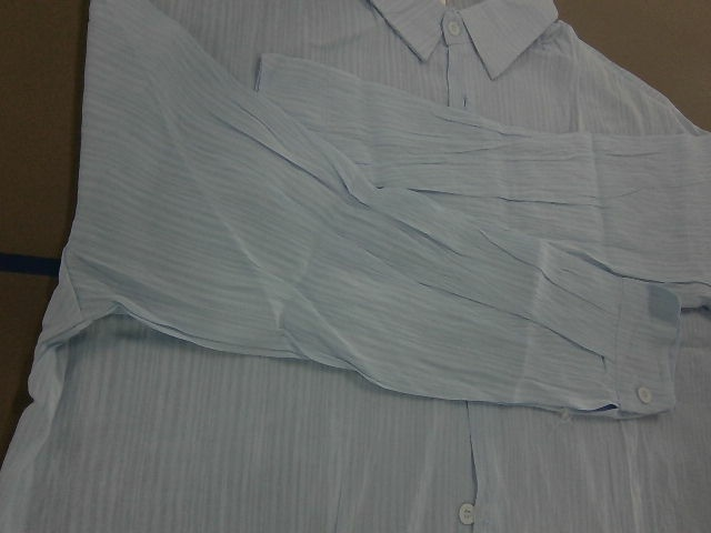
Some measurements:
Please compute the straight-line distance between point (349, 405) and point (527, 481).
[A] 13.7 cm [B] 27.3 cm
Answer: [A]
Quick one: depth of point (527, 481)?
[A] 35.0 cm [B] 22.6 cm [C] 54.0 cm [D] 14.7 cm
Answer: [A]
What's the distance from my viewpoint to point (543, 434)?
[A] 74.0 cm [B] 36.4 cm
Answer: [B]
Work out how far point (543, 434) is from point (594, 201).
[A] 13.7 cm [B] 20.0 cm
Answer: [B]
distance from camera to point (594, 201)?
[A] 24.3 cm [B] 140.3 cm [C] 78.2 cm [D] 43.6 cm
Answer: [D]
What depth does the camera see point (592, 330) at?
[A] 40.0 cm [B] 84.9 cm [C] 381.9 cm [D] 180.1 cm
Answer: [A]
